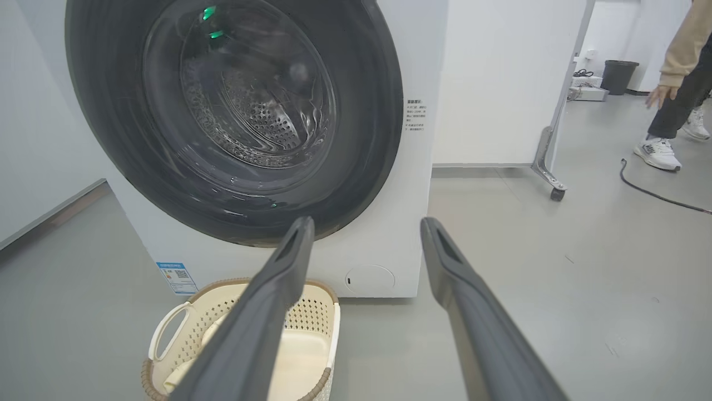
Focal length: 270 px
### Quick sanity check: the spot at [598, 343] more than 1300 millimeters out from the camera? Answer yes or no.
No

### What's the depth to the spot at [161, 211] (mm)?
521

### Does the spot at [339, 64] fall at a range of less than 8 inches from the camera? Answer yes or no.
No

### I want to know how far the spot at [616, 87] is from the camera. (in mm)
2417

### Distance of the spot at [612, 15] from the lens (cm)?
241.7

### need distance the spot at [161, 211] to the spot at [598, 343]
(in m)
0.941

